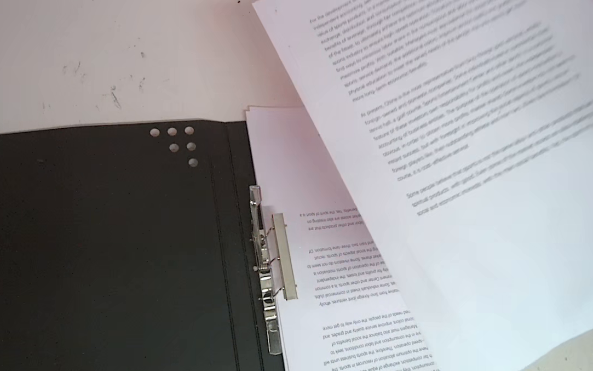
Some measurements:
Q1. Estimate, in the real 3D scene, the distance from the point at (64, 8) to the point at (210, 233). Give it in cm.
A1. 25.2 centimetres

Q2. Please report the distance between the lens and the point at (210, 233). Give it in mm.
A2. 313 millimetres

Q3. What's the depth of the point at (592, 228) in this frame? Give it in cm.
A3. 22.9 centimetres

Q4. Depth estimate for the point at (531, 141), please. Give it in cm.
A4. 24.4 centimetres

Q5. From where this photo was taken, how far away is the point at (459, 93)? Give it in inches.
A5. 10.1 inches

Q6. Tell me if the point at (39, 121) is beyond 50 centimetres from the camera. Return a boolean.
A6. False

